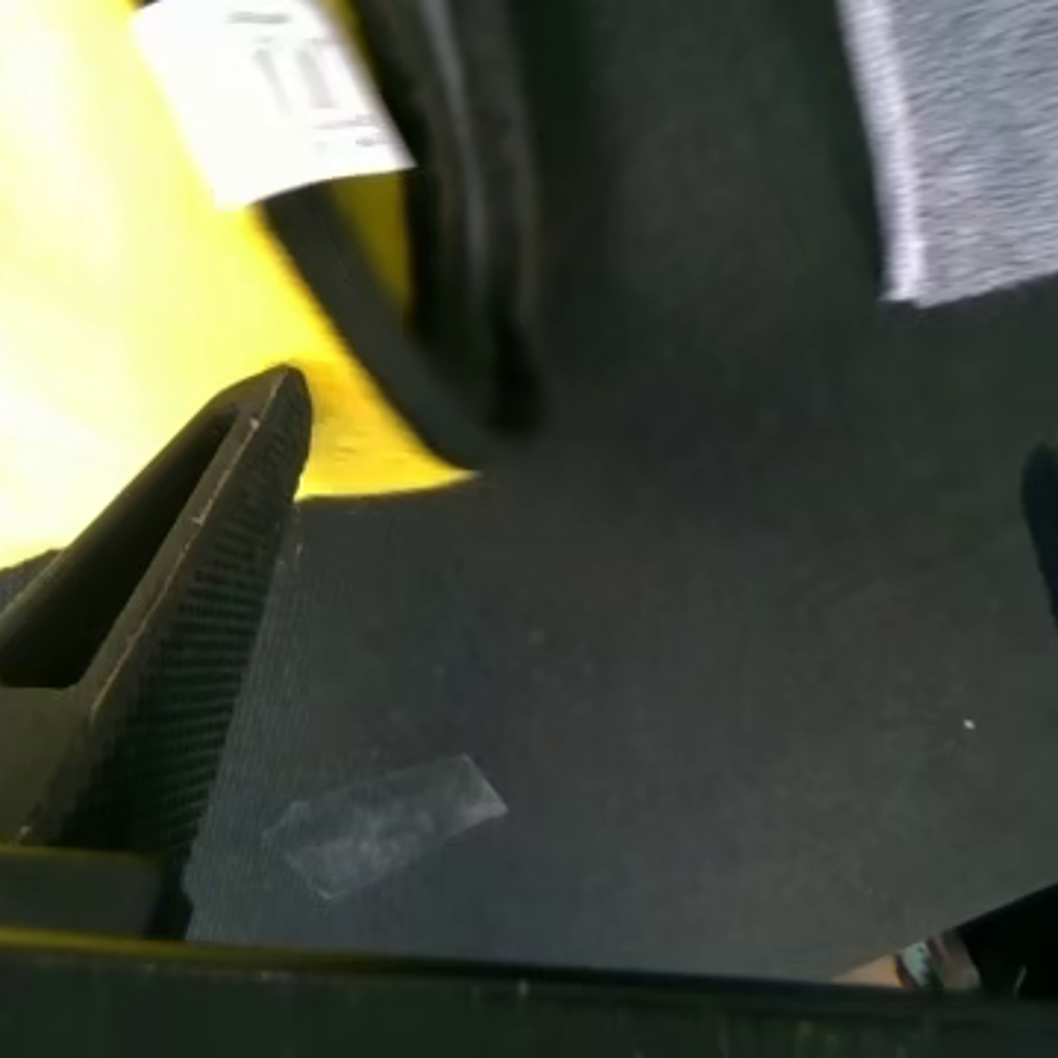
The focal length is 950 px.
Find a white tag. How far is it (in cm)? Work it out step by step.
Location: (286, 127)
Opposite edges: (182, 133), (350, 49)
Size in the image = √((350 − 182)² + (133 − 49)²) = 188 px
Physical size ≈ 2.3 cm
Distance from the camera = focal length × physical size / size in the image = 950 × 2.3 / 188 = 11.6 cm
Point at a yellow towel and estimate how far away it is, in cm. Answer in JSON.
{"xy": [66, 274], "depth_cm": 13.0}
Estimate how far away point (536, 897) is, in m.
0.266
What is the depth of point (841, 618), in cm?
23.2
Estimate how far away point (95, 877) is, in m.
0.062
